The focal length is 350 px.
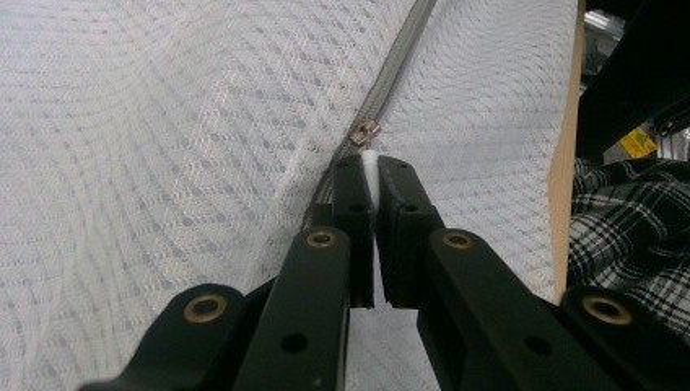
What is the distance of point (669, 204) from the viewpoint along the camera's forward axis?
0.227m

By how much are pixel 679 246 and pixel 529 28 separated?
17.5 cm

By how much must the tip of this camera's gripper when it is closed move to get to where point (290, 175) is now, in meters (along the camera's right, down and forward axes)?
(-0.031, -0.014, 0.020)

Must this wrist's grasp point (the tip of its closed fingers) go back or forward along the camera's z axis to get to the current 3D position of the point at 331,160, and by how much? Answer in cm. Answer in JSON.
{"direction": "forward", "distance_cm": 2.6}

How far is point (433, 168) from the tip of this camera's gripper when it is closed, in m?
0.058

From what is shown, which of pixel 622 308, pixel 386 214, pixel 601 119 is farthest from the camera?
pixel 601 119

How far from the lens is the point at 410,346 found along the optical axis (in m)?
0.116

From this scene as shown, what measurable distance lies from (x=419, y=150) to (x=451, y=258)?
96 millimetres

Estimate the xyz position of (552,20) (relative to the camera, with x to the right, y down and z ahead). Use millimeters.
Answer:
(131, -109, 218)

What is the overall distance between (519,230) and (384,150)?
7.3 cm

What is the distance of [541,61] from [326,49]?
13.2 centimetres

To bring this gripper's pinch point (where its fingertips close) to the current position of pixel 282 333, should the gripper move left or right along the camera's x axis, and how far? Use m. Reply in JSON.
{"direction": "left", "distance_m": 0.020}

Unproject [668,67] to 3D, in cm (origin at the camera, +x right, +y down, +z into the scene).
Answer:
(28.6, -11.2, 30.9)

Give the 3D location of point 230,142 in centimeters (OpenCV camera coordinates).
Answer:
(-4.2, -2.0, 13.2)

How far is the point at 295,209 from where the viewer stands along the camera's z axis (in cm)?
12.8

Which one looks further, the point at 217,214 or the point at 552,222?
the point at 552,222

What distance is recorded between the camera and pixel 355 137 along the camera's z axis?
143 mm

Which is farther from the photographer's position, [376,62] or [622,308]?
[376,62]

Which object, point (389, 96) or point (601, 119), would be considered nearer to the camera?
point (389, 96)

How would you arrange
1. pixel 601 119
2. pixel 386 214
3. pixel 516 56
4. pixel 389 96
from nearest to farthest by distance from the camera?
pixel 386 214 → pixel 389 96 → pixel 516 56 → pixel 601 119

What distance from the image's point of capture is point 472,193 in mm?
162

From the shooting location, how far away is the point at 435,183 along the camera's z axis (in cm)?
15.7

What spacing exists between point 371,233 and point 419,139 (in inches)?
3.32

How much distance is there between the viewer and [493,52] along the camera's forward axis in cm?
19.7

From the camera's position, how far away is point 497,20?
211 mm

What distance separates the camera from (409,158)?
153 mm

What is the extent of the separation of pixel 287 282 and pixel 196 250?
0.071m
